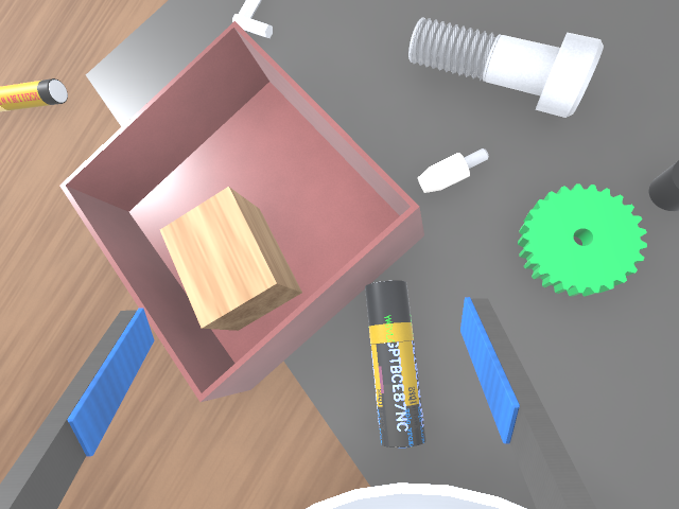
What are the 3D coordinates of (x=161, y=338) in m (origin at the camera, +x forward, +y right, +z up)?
(0.169, -0.069, -0.033)

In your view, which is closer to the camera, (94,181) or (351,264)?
(351,264)

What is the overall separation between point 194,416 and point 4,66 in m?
0.264

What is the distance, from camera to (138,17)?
267 millimetres

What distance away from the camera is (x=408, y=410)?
0.169 meters

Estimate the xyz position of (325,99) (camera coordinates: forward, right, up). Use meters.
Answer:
(0.224, -0.007, 0.080)

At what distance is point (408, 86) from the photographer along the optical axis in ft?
0.703

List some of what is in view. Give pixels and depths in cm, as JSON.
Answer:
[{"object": "bolt", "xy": [511, 62], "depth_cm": 18.0}, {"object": "battery", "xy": [395, 365], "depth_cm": 17.2}, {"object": "tray", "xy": [272, 169], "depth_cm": 21.9}, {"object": "gear", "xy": [593, 229], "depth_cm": 17.0}, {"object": "plug", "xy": [450, 171], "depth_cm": 18.9}, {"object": "block", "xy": [229, 262], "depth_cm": 17.8}]

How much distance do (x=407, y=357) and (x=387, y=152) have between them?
98mm

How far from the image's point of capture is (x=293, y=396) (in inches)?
7.83

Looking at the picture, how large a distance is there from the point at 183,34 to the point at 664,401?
0.298 m

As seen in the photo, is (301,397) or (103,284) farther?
(103,284)

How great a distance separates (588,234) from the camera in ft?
0.568

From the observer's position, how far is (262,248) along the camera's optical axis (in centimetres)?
18.0

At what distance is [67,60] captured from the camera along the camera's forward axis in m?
0.273

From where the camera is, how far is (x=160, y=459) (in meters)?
0.208

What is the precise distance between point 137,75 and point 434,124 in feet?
0.582

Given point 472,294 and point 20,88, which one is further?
point 20,88
